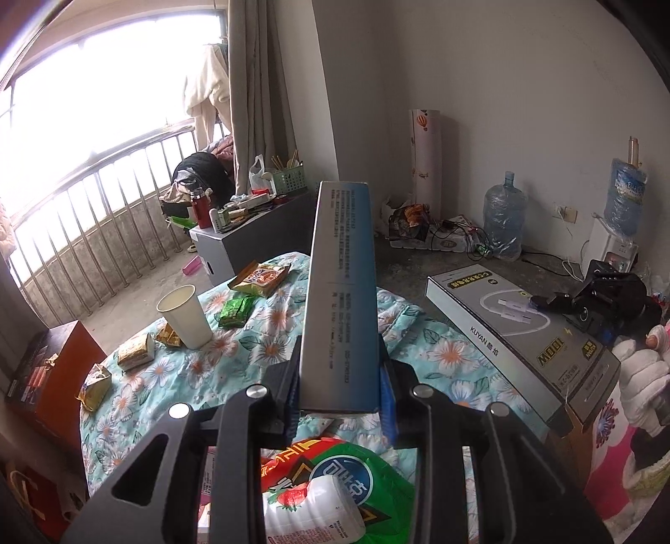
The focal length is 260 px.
**Question:** Say the depth of the spot at (293, 98). (Unit: mm) Format: JSON
**Answer:** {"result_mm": 1129}

**Question:** What depth would a depth sensor at the camera report for the floral table cover @ (260, 347), in mm? Format: JSON
**Answer:** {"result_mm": 340}

**Question:** Figure out the depth difference between the paper roll @ (427, 155) and the closer spot at (395, 346)
(Unit: mm) Format: JSON
**Answer:** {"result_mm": 932}

**Question:** Is the grey cabinet @ (251, 247) in excess of 2000 millimeters from the lens? Format: JSON
**Answer:** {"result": false}

**Question:** What distance separates the green packet @ (360, 477) from the camera, in mm? Format: JSON
**Answer:** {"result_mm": 174}

**Question:** How far does the camera sit from the paper cup @ (184, 316), in mm? Format: JSON
**Answer:** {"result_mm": 325}

**Question:** Find the distance between the long blue-grey medicine box @ (341, 289) and the camera. (Unit: mm) Format: JSON
**Answer:** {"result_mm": 110}

**Question:** How far does the camera sit from the spot at (482, 239), in mm? Format: JSON
**Answer:** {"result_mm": 1307}

